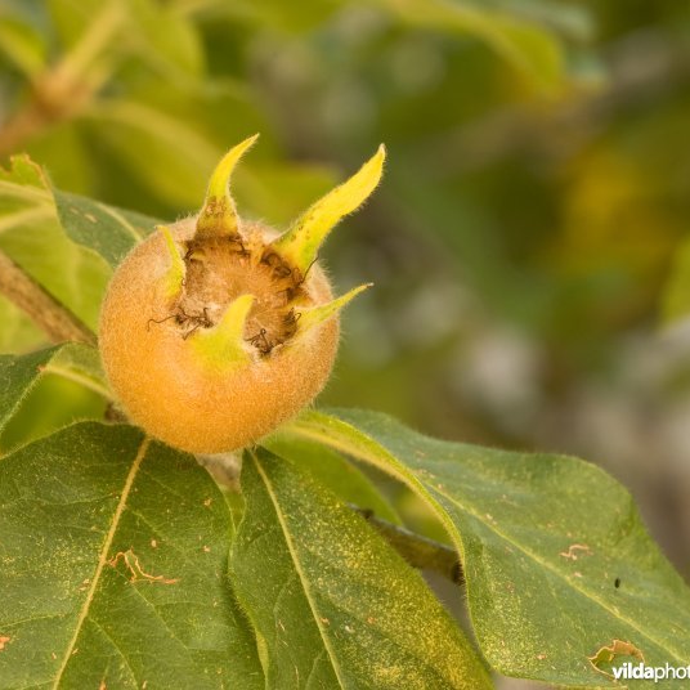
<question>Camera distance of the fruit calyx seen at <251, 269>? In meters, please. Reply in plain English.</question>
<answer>The distance from the camera to the fruit calyx seen at <251, 269> is 0.26 m.</answer>
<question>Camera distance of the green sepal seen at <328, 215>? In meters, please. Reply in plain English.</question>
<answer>The distance from the camera to the green sepal seen at <328, 215> is 0.25 m.</answer>
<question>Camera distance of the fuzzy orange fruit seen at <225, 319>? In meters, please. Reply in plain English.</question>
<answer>The distance from the camera to the fuzzy orange fruit seen at <225, 319> is 0.24 m.</answer>
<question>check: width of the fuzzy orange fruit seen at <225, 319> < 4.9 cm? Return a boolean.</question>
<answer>True</answer>
